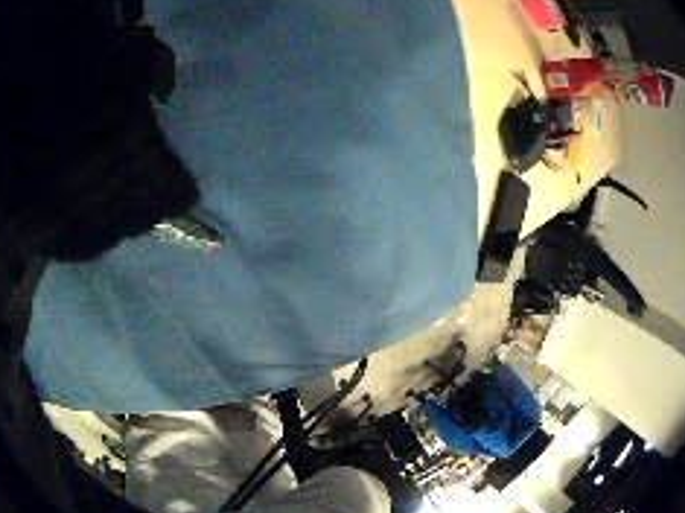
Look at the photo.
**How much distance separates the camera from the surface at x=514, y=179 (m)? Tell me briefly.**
The z-distance from the camera to the surface at x=514, y=179 is 0.198 meters.

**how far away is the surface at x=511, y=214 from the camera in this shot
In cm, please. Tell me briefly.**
The estimated depth of the surface at x=511, y=214 from the camera is 21.5 centimeters.

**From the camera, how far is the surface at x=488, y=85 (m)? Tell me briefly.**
The camera sees the surface at x=488, y=85 at a depth of 0.153 meters.

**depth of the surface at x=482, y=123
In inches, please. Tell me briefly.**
From the lens, the surface at x=482, y=123 is about 6.6 inches away.

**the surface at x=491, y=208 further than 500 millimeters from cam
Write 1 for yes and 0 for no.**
0

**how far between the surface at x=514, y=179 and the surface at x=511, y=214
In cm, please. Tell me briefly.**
Going straight from the surface at x=514, y=179 to the surface at x=511, y=214 covers 4.0 centimeters.

